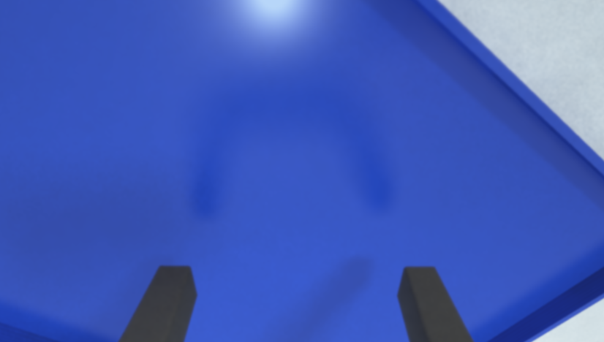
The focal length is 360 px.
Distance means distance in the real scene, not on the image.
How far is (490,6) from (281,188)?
80 mm

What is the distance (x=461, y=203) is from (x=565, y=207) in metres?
0.040

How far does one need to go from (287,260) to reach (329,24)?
3.39 inches

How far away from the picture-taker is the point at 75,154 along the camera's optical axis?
112 mm

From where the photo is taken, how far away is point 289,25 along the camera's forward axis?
0.095 m

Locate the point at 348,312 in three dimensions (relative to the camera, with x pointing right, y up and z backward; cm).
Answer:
(2.0, -6.1, -15.6)

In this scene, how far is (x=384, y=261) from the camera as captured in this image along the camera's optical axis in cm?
14.1

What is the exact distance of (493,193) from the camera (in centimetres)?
12.6

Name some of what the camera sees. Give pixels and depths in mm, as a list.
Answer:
- tray (279,173): 119 mm

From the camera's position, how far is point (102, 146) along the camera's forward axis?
11.1 centimetres

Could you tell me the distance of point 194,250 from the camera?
13.4 cm

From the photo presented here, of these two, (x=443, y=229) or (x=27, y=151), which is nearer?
(x=27, y=151)

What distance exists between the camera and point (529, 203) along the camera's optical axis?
12.9cm

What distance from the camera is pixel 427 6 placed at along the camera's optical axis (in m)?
0.086

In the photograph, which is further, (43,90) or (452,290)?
(452,290)

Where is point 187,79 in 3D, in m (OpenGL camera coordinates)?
(-0.032, 0.026, -0.101)

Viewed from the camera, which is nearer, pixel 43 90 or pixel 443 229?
pixel 43 90

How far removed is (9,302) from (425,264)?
167 mm
